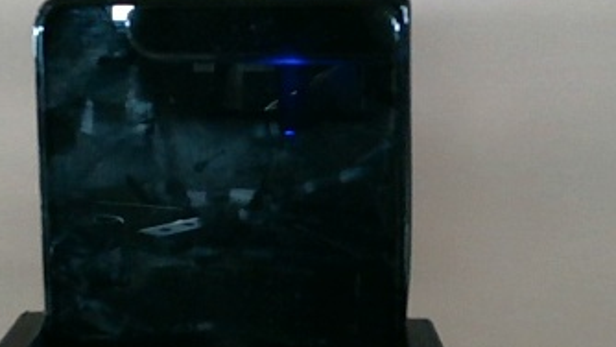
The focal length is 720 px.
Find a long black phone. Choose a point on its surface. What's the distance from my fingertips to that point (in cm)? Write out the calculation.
Where the fingertips would meet: pixel (226, 343), depth: about 16.4 cm
Long black phone: pixel (225, 128), depth: about 12.9 cm
Ahead = object depth - fingertip depth = 12.9 - 16.4 = -3.5 cm
Right of the fingertips: about 0.2 cm
Down from the fingertips: about -5.2 cm
Total distance = sqrt(ahead^2 + right^2 + down^2) = sqrt((-3.5)^2 + 0.2^2 + (-5.2)^2) = 6.3 cm
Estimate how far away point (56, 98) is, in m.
0.13
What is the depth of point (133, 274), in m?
0.13
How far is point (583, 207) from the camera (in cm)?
28.6
